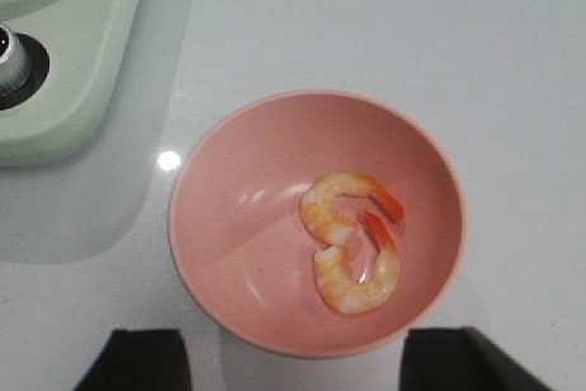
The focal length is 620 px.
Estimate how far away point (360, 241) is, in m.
0.326
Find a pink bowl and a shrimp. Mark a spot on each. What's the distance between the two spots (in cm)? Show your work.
Pink bowl: pixel (242, 248), depth ≈ 32.9 cm
Shrimp: pixel (350, 297), depth ≈ 31.2 cm
Difference in the image plane ≈ 6.0 cm
Depth difference = 32.9 − 31.2 = 1.7 cm
Distance = √(difference in the image plane² + depth difference²) = √(6.0² + 1.7²) = 6.2 cm
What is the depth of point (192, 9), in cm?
42.0
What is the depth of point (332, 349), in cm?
26.2
